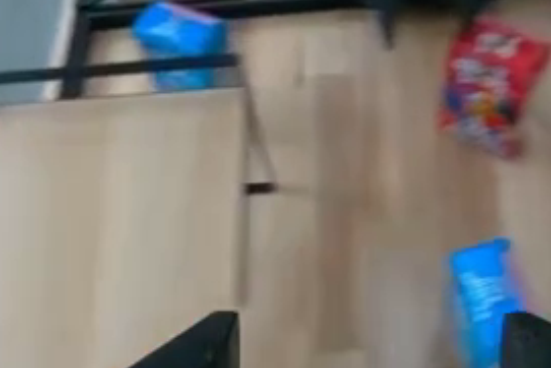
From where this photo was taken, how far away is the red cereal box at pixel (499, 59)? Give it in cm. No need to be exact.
51
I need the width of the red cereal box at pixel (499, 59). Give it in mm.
68
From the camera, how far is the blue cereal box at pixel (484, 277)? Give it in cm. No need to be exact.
42
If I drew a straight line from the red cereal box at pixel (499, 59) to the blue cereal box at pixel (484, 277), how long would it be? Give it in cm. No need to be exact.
19
